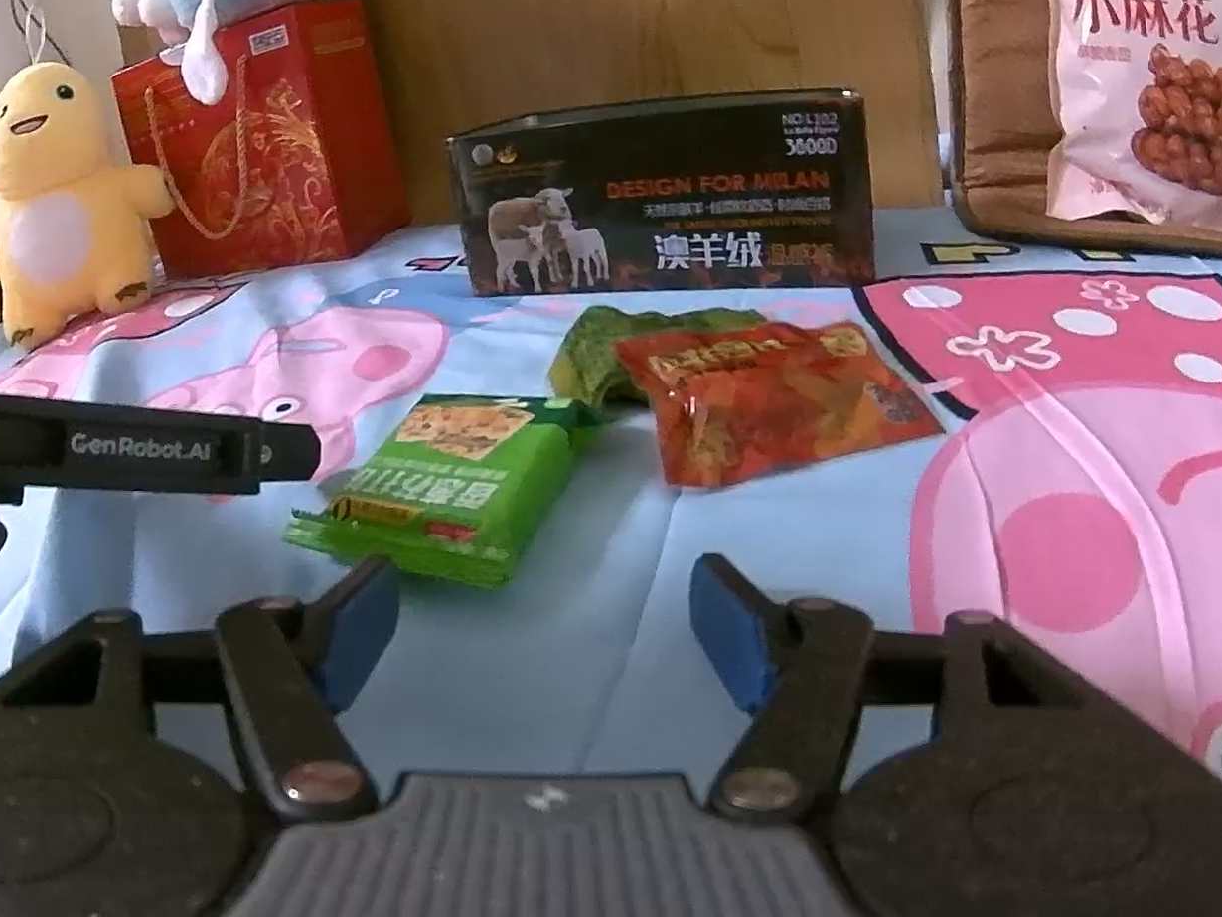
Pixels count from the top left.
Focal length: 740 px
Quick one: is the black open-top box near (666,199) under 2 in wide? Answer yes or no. no
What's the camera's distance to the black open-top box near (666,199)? That's 327 mm.
